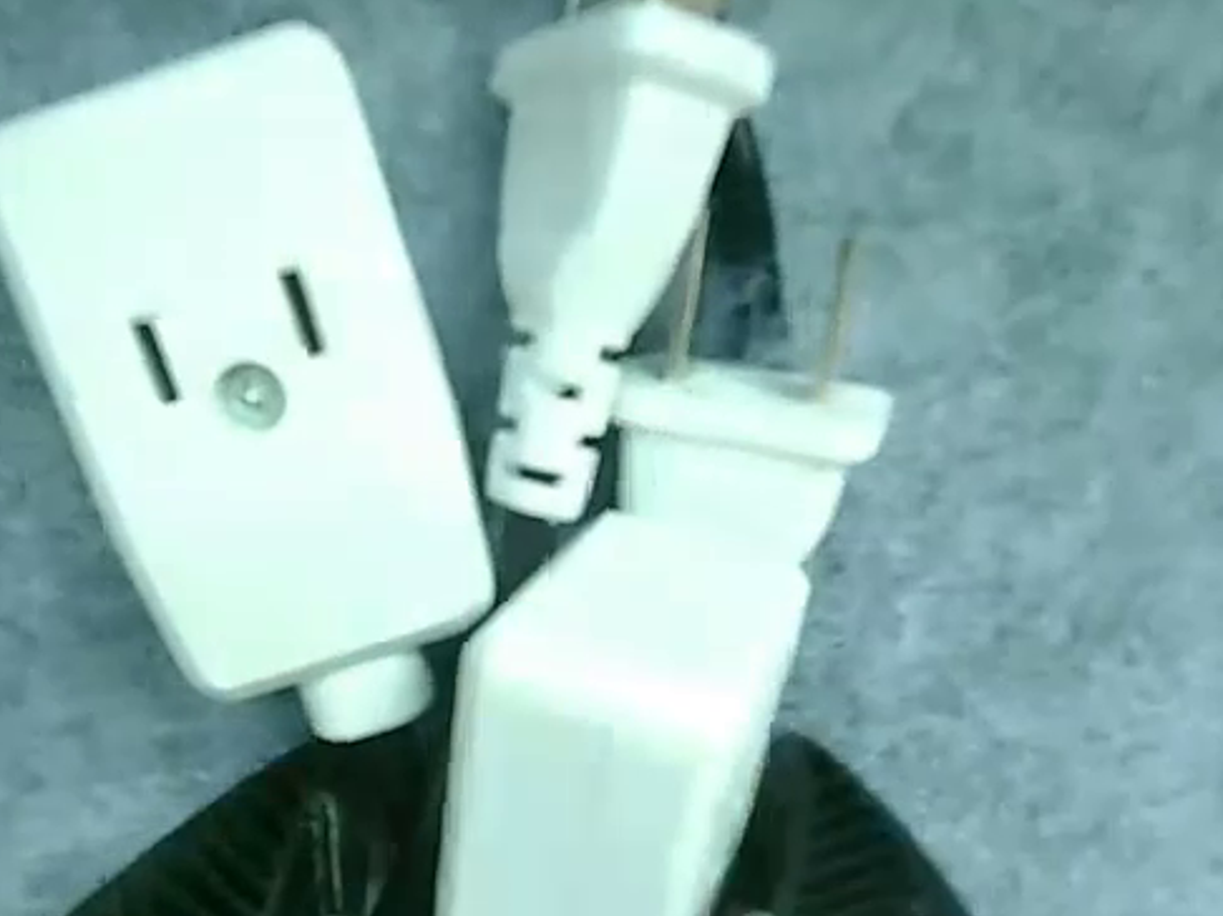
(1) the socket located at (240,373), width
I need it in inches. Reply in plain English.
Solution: About 1.2 in.
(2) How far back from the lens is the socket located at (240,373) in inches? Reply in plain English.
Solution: Roughly 3.5 in.
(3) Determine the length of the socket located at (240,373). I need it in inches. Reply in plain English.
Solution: That's around 2.2 in.
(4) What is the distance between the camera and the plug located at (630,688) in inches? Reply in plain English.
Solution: That's 3.1 in.
